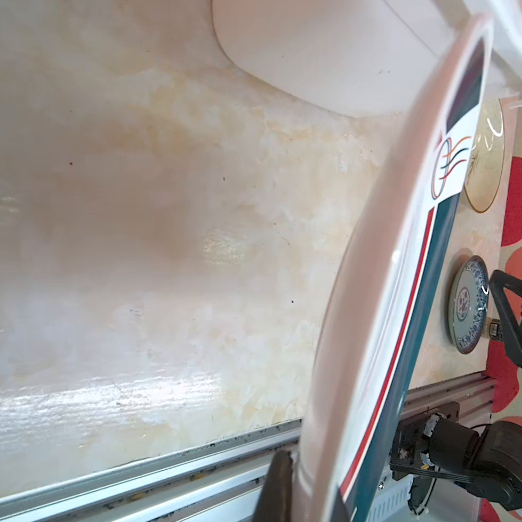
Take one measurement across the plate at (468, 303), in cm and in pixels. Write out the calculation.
Physical size ≈ 15.1 cm
Edges: (461, 352), (475, 255)
Size in the image = sqrt((475 - 461)^2 + (352 - 255)^2) = 98 px
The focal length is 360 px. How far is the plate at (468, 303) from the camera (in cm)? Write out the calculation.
Distance = focal length * physical size / size in the image = 360 * 15.1 / 98 = 55.5 cm
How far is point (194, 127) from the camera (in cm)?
24.5
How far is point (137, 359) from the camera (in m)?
0.229
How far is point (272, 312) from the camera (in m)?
0.307
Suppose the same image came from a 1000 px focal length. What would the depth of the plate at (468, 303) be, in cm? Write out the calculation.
Distance = focal length * physical size / size in the image = 1000 * 15.1 / 98 = 154.1 cm
